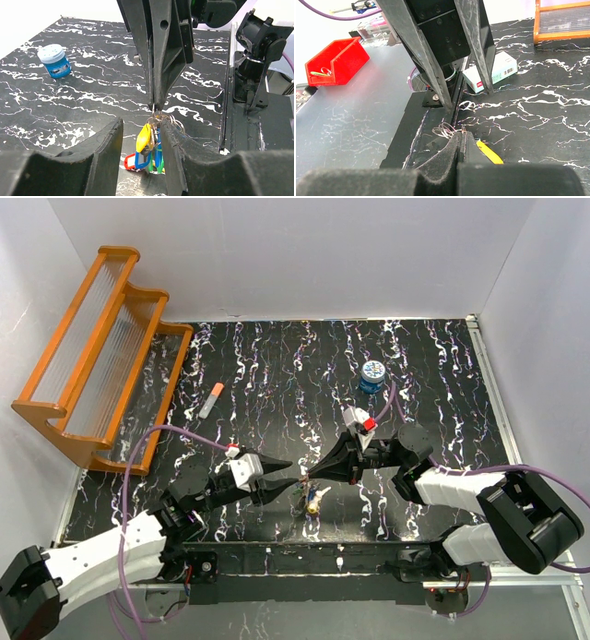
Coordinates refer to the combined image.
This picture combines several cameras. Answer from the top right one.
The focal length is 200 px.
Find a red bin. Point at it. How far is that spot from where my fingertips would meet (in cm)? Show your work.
Where the fingertips would meet: at (462, 135), depth ≈ 14.9 cm
Red bin: at (335, 60), depth ≈ 58.2 cm
Ahead = object depth - fingertip depth = 58.2 - 14.9 = 43.3 cm
Right of the fingertips ≈ -39.8 cm
Down from the fingertips ≈ -17.1 cm
Total distance = √(ahead² + right² + down²) = √(43.3² + (-39.8)² + (-17.1)²) = 61.2 cm
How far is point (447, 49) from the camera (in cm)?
20.5
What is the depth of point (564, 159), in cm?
29.8
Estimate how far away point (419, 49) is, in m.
0.16
